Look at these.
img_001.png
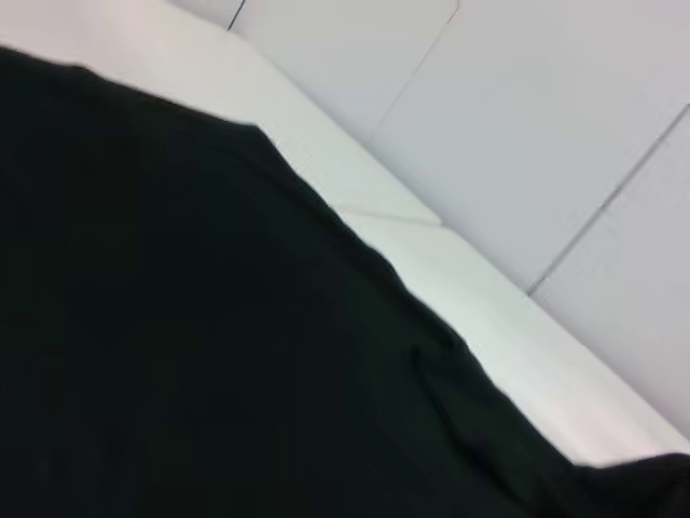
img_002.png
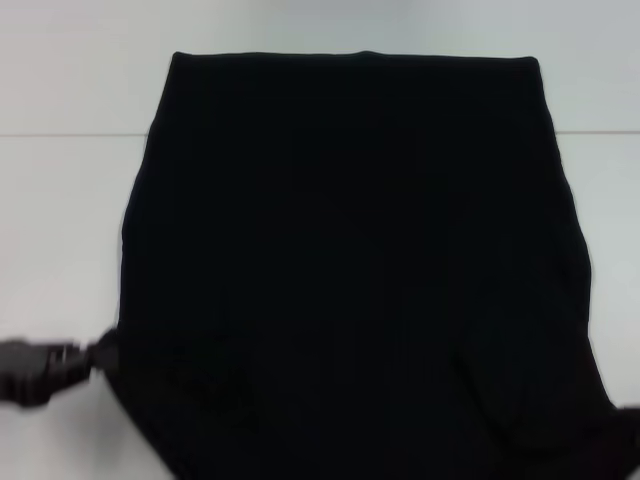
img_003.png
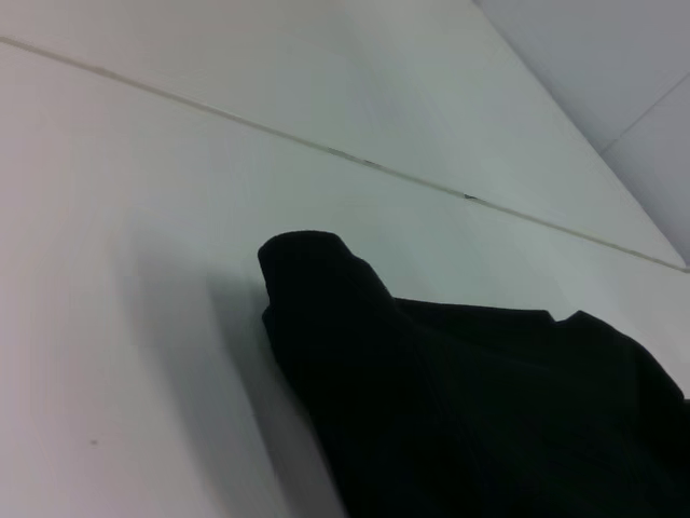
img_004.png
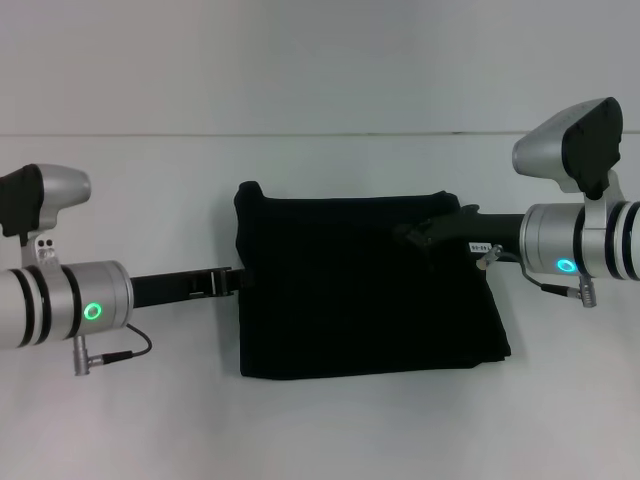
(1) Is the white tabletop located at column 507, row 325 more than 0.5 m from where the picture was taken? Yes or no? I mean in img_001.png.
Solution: yes
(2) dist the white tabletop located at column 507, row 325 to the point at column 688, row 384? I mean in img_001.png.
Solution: 0.300 m
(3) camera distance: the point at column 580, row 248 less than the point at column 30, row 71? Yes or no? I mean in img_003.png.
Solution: no
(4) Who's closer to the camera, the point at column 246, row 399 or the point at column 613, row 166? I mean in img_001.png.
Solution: the point at column 246, row 399
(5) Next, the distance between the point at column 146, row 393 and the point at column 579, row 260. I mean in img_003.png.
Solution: 0.450 m
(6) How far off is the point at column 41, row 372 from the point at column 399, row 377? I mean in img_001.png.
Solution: 0.262 m
